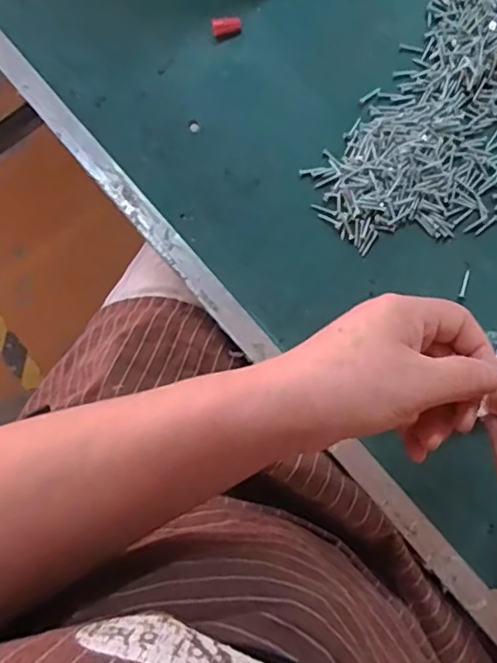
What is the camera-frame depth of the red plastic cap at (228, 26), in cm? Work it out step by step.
Opposite edges: (211, 28), (242, 28)
Physical span across the line of sight ≈ 2.4 cm
Span in the image = 242 − 211 = 31 px
Focal length ≈ 580 px
Depth = focal length × physical span ÷ span in the image = 580 × 2.4 ÷ 31 = 44.9 cm
